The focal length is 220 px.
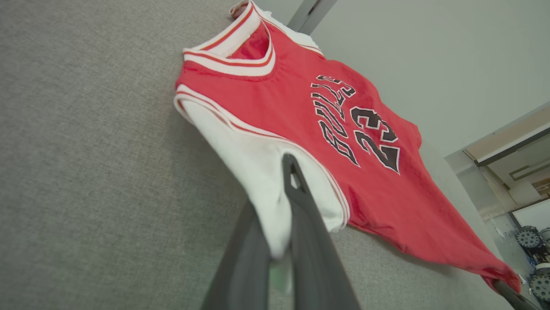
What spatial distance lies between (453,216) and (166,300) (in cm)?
33.7

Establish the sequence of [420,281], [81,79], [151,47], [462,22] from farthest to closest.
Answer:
1. [462,22]
2. [420,281]
3. [151,47]
4. [81,79]

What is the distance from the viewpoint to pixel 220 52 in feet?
0.676

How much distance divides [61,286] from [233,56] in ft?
0.701

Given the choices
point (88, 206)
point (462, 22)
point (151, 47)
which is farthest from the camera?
point (462, 22)

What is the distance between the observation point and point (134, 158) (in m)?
0.127

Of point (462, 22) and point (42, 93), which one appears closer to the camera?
point (42, 93)

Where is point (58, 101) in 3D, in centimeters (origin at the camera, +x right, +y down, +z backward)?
(-12.4, -3.0, -11.6)

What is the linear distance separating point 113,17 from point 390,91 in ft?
2.910

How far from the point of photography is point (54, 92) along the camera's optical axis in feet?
0.383

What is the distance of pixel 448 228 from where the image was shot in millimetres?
271

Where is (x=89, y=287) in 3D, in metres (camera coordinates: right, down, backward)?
(-0.087, 0.063, -0.098)

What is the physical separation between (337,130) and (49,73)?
0.256 m

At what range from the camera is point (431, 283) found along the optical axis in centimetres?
24.4

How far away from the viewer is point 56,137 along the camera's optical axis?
4.33 inches

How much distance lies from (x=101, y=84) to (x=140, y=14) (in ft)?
0.298

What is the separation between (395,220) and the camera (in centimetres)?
22.7

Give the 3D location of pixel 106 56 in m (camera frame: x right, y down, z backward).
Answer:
(-0.118, -0.069, -0.144)

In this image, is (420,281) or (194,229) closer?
(194,229)

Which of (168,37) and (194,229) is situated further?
(168,37)

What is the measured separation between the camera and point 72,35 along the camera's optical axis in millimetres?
137

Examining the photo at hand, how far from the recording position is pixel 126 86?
0.467 feet

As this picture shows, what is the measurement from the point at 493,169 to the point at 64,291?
4.993 meters
